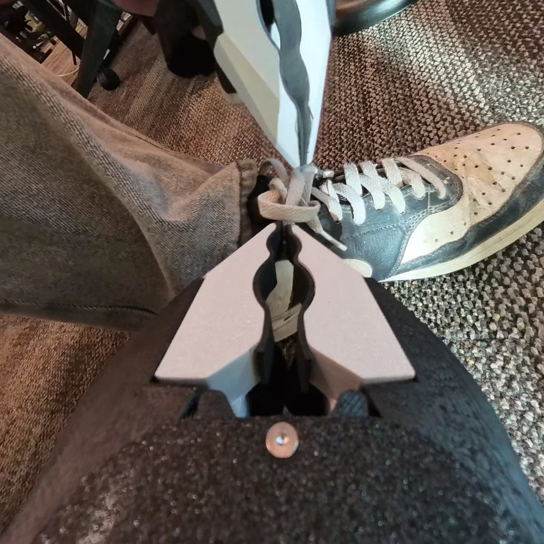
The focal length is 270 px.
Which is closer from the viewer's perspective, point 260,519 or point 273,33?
point 260,519

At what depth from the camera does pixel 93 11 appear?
64.6 cm

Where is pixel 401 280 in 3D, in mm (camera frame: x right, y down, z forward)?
(108, 6, 216)

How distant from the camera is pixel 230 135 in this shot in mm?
443

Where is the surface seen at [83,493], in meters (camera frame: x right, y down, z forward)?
(-0.030, 0.036, 0.048)

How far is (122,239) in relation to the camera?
0.467 ft

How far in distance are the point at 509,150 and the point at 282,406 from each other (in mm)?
250

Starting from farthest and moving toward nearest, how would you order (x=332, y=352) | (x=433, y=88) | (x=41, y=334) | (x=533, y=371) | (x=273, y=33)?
(x=41, y=334)
(x=433, y=88)
(x=533, y=371)
(x=273, y=33)
(x=332, y=352)

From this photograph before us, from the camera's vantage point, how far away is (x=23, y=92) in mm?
113

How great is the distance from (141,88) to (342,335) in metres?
1.01

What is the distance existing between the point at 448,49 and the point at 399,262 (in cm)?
29.6

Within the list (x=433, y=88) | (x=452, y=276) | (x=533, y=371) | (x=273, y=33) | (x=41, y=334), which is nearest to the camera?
(x=273, y=33)

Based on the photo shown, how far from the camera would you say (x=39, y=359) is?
450 millimetres

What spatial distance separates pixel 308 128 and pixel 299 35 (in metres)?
0.04

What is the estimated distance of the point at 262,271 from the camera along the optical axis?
10.1 cm

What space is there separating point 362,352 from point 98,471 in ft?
0.19

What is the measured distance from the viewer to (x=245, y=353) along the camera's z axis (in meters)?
0.07

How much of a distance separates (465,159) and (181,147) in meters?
0.49

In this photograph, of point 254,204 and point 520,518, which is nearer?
point 520,518

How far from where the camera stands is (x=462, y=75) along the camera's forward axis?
10.28 inches

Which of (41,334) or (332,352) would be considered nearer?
(332,352)

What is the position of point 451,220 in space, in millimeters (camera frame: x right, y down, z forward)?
(115, -33, 163)

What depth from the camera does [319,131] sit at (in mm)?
337
